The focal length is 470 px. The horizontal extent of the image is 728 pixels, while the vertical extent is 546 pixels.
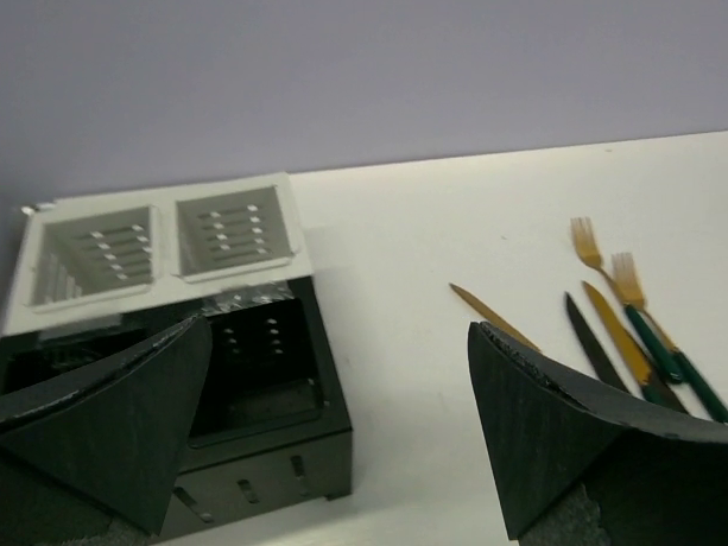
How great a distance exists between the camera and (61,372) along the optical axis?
0.924 feet

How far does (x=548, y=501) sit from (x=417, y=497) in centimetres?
27.8

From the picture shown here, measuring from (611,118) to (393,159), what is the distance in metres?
0.287

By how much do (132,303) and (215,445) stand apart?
0.365 feet

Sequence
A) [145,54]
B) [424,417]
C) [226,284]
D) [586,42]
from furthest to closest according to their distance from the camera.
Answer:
[586,42] → [145,54] → [424,417] → [226,284]

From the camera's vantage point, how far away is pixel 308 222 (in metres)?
0.515

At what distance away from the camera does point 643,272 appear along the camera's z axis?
481 mm

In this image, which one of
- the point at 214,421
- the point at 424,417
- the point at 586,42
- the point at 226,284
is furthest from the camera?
the point at 586,42

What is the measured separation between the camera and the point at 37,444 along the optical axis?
0.070 metres

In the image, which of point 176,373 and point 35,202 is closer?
point 176,373

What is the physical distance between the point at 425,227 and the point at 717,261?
1.017 ft

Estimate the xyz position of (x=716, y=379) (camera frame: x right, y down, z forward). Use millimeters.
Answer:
(308, 93, 406)

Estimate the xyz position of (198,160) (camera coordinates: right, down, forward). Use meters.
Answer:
(-0.191, -0.130, 0.532)

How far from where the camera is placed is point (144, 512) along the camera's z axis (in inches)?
4.10

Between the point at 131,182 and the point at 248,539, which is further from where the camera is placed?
the point at 131,182

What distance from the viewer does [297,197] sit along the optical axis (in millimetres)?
542

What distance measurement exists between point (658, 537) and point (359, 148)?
1.761 feet

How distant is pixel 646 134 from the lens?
632 mm

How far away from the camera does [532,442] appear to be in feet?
0.319

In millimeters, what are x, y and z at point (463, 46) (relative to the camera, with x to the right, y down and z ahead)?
(106, -240, 492)

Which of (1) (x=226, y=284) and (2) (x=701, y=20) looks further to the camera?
(2) (x=701, y=20)

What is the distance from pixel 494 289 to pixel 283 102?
298 millimetres

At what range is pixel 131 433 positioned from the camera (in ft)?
0.322
